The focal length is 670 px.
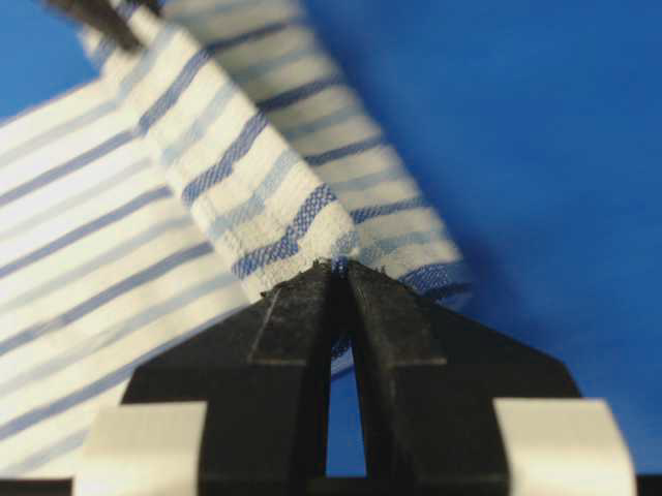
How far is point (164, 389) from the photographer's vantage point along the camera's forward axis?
3.24 inches

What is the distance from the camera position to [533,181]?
0.745ft

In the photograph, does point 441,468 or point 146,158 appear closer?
point 441,468

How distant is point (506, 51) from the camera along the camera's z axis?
9.43 inches

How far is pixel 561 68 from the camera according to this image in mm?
235

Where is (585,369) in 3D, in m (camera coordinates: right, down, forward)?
(0.081, 0.035, 0.210)

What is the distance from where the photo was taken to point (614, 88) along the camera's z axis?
0.229 meters

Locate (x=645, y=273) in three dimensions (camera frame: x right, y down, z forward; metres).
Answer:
(0.101, 0.005, 0.212)

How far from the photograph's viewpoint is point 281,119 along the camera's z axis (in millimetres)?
230

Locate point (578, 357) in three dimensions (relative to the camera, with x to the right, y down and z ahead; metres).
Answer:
(0.079, 0.031, 0.211)

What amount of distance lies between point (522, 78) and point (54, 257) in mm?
174

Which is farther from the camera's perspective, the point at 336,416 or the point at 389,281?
the point at 336,416

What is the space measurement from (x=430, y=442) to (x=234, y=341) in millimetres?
36

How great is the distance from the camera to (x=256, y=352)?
0.096 m

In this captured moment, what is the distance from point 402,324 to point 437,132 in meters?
0.143

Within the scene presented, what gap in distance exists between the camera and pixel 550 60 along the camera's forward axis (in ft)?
0.775

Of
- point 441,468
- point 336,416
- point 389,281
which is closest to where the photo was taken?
point 441,468

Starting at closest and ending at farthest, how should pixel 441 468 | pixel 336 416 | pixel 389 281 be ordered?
pixel 441 468 → pixel 389 281 → pixel 336 416

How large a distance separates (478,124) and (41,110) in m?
0.158

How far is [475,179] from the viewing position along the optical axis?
231mm

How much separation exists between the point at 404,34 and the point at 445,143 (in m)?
0.045

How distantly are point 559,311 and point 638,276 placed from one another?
2.7cm

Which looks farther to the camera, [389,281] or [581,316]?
[581,316]
